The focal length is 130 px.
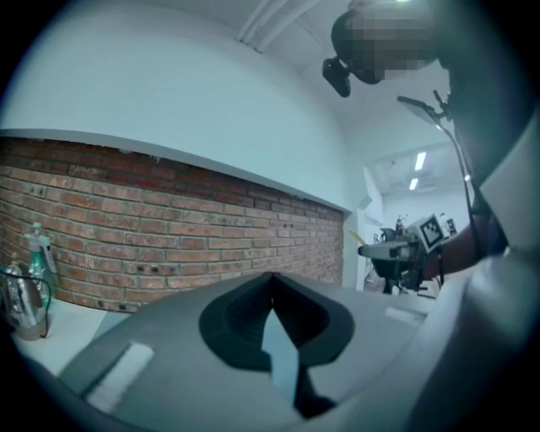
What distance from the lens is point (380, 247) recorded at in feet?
0.730

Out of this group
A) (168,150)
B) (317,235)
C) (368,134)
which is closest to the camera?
(168,150)

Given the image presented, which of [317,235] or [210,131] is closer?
[210,131]

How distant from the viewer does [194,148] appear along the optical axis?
1.316 ft

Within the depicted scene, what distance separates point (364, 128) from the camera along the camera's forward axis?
4.736ft

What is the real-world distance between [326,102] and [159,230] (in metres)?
2.447

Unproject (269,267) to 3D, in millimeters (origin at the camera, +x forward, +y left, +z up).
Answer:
(730, 4, -325)

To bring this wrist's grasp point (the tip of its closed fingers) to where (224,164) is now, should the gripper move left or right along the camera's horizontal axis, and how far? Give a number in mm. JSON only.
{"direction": "left", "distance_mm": 191}

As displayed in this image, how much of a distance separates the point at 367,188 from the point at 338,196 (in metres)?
0.591

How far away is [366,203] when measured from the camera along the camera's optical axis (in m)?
1.502

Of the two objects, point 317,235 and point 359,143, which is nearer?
point 317,235

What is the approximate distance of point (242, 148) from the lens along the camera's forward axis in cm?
53.4

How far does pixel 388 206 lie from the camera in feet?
13.720

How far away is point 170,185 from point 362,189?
185.7cm

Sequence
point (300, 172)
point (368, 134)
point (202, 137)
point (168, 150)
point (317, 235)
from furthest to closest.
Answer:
point (368, 134), point (317, 235), point (300, 172), point (202, 137), point (168, 150)

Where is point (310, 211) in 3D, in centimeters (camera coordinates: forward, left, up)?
(106.4, -34.7, 1.2)

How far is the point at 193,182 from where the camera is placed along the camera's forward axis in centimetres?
51.3

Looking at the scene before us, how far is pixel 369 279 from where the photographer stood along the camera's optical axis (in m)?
2.119

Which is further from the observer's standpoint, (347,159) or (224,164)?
(347,159)

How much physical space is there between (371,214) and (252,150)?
338.4 cm

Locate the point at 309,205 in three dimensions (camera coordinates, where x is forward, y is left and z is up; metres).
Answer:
(1.057, -0.330, 0.062)

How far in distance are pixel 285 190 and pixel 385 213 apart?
5.817 meters

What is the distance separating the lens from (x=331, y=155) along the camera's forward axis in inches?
46.85

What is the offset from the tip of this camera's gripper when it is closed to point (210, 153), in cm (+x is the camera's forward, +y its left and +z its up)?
(33.0, 23.7, 28.3)

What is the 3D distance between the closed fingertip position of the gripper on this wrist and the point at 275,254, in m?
0.690

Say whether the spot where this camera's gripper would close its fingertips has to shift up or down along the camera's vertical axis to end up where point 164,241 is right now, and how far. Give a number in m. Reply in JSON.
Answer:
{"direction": "down", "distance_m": 0.062}

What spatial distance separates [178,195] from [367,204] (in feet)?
6.722
